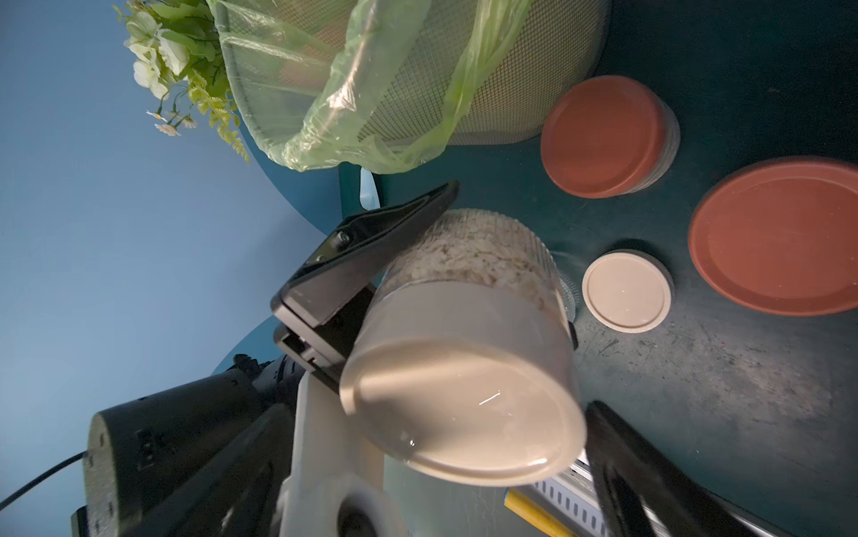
**Question:** Along the gripper's forward direction, how far do the fingertips have left to the beige lid at (627, 286), in centimeters? No need to be exact.
**Answer:** approx. 20 centimetres

**Question:** Which direction, left or right, aligns the end effector with the beige lid at (627, 286)?
**Answer:** right

